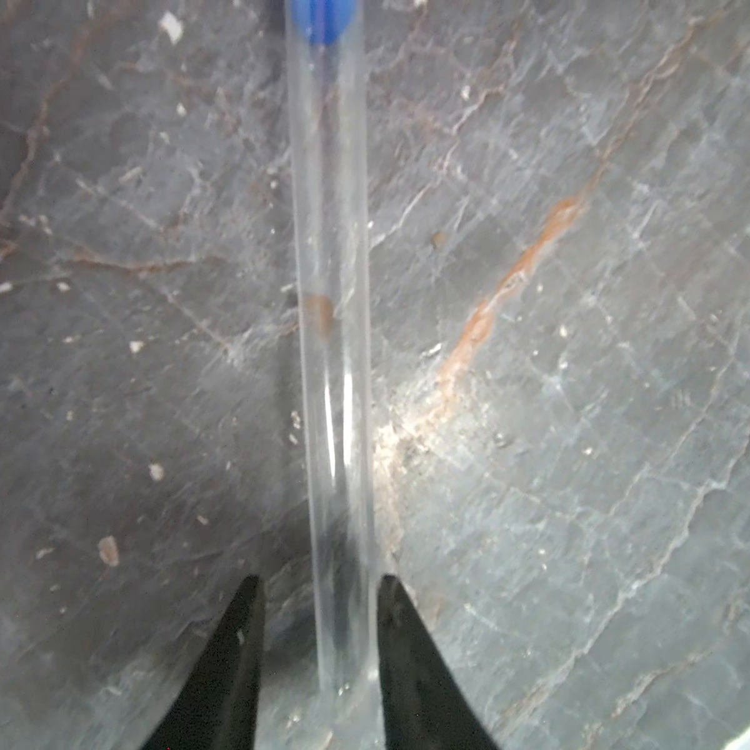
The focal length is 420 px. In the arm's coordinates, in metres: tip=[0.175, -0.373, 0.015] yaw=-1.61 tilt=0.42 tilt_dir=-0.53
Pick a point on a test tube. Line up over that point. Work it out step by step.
Test tube: pixel (324, 24)
Where the gripper would land: (311, 589)
Gap right in the image ≈ 0.002 m
Gap up in the image ≈ 0.116 m
Image right, in the arm's axes = (cos(yaw), sin(yaw)) = (cos(-1.61), sin(-1.61)) = (-0.039, -0.999)
Image up, in the arm's axes = (-sin(yaw), cos(yaw)) = (0.999, -0.039)
Move = gap right × image right + gap up × image up = 0.002 × (-0.039, -0.999) + 0.116 × (0.999, -0.039) = (0.116, -0.007) m
Goal = tip + move = (0.175, -0.373) + (0.116, -0.007) = (0.291, -0.380) m
Distance to move = √(0.116² + (-0.007)²) = 0.116 m
Lined up already (within 0.02 m)? 0.116 ≥ 0.02, so no
